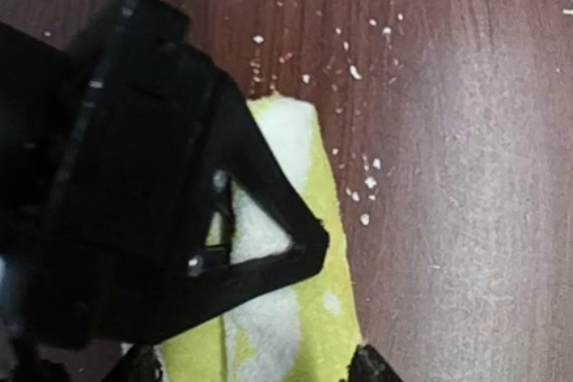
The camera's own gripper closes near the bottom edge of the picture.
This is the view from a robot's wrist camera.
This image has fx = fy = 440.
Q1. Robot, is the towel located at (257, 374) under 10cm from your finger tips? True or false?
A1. true

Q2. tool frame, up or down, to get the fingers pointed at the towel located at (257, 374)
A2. down

